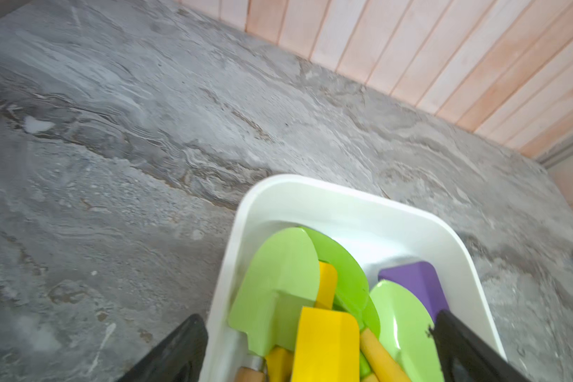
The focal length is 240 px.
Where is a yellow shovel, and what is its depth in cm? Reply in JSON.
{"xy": [326, 348], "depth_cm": 17.3}
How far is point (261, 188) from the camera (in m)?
0.193
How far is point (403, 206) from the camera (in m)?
0.256
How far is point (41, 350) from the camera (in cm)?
15.0
